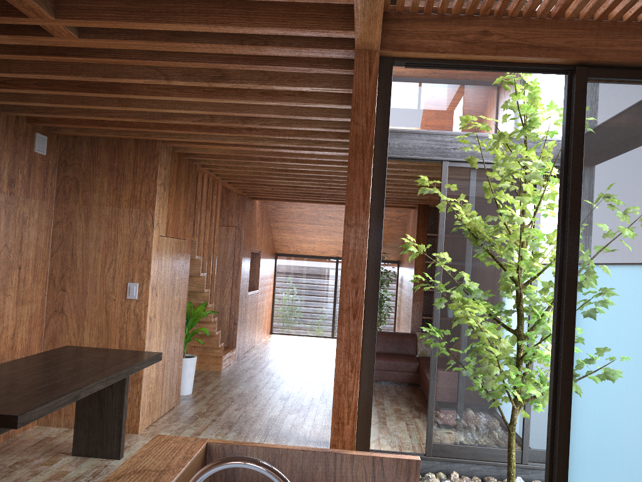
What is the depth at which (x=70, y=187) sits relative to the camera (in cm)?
444

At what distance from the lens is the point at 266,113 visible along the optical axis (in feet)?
11.0

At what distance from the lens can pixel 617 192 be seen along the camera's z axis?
2.21m

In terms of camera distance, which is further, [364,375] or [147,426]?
[147,426]

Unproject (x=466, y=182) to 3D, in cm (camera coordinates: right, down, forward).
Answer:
(106, -47, 431)

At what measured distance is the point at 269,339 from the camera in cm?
989

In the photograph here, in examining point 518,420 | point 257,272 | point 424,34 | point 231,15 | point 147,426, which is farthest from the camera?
point 257,272

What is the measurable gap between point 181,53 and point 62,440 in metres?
3.07

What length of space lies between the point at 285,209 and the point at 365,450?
7.46 metres

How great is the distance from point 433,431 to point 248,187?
3891 millimetres

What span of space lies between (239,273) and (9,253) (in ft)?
13.0

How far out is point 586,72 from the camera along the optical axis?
87.5 inches

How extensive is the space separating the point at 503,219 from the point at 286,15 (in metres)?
1.74

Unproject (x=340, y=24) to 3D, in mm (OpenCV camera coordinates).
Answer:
(37, -821, 2082)

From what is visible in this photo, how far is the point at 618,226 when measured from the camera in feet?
7.25

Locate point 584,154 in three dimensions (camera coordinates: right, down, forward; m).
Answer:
(1.02, -0.36, 2.23)

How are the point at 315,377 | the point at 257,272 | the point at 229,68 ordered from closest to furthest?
1. the point at 229,68
2. the point at 315,377
3. the point at 257,272

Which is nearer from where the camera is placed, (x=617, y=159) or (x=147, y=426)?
(x=617, y=159)

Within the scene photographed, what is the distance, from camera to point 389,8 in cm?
223

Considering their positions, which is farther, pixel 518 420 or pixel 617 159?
pixel 518 420

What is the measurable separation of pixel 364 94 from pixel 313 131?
168cm

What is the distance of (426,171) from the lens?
5.17 m

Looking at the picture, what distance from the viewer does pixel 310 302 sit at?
10.7 m
